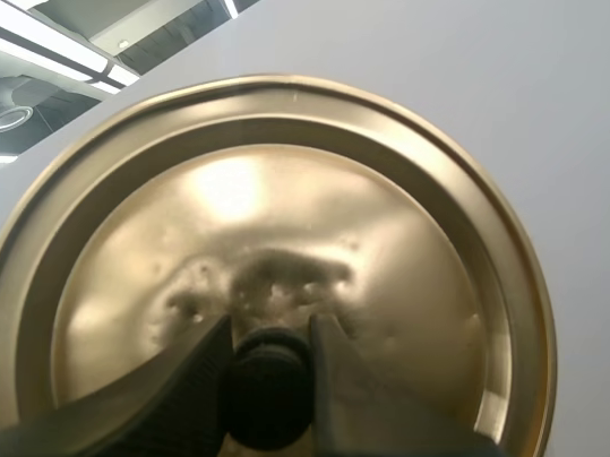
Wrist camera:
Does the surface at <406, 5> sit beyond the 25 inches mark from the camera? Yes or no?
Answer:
no
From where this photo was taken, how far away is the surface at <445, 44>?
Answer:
14.7 inches
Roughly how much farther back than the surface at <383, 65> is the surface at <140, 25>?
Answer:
35.8 inches
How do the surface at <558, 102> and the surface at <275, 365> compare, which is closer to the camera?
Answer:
the surface at <275, 365>
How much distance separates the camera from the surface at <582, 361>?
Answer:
13.1 inches
